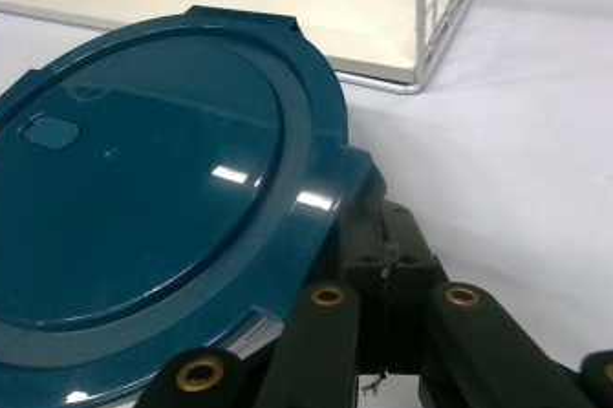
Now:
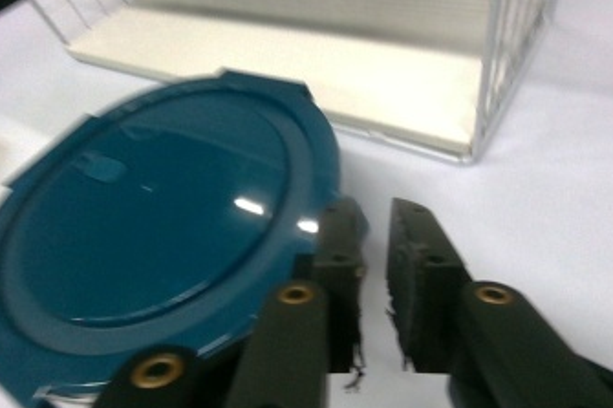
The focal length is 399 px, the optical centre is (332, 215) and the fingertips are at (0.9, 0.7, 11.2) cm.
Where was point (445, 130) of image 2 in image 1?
[388, 57]
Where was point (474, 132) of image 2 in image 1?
[417, 57]
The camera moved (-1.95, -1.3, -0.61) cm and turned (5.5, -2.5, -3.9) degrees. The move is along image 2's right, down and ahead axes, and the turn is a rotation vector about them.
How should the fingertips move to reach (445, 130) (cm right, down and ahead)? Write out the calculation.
Same point in image 1: (388, 57)
Lens distortion: small
Without the rotation = (388, 57) rotated by (-5.5, 2.5, 3.9) degrees = (413, 103)
Shift in x = 413 - 445 = -32 px
Pixels from centre = 413 - 332 = 81 px
Depth = (focal length · move right - pixels from centre · move ahead) / shift = (399 · (-1.95) - 81 · (-0.61)) / (-32) = (-778.05 - (-49.41)) / (-32) = -728.64 / (-32) = 22.8 cm
Right of the camera = (x - centre x) · depth / focal length = (445 - 332) · 22.8 / 399 = 6.5 cm
Down from the camera = (y - centre y) · depth / focal length = (130 - 215) · 22.8 / 399 = -4.9 cm
From the fingertips = (right, down, depth) - fingertips = (6.5, -4.9, 22.8) - (0.9, 0.7, 11.2) = (5.6, -5.6, 11.6) cm
Between the fingers? no
